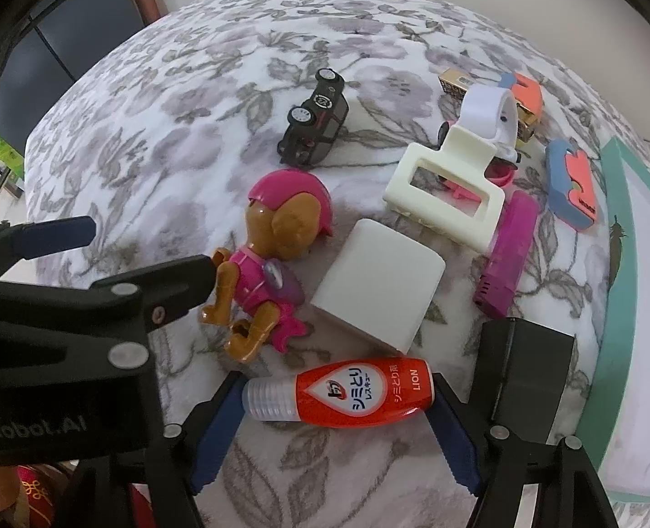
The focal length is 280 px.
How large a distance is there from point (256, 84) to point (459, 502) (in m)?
0.308

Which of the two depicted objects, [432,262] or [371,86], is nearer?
[432,262]

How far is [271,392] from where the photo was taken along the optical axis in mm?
98

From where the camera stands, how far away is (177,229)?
0.146 meters

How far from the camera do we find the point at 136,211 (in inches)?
6.10

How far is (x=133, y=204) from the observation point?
0.518ft

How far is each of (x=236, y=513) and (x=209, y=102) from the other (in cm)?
27.7

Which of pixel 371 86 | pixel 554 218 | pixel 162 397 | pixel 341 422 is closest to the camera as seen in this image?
pixel 341 422

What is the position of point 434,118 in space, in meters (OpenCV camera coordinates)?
(0.075, -0.105, 0.167)

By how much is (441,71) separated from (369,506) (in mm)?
317

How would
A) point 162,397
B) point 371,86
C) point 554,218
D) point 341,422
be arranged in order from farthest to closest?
point 371,86 → point 554,218 → point 162,397 → point 341,422

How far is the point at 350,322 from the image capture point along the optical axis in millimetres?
100

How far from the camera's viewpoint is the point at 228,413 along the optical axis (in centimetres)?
8.6

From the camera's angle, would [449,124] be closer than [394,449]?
No

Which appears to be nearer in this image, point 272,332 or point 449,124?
point 272,332

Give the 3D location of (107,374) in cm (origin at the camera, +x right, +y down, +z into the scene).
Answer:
(-3.7, 1.7, 3.3)

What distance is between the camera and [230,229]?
0.143m

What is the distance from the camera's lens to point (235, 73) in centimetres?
20.3

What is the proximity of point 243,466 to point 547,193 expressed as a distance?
246 mm

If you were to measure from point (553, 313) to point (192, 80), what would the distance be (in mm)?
344

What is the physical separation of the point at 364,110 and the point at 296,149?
0.231 ft

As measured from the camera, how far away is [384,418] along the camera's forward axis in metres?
0.090

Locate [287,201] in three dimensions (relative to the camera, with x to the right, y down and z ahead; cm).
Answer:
(-1.4, -2.4, 10.6)
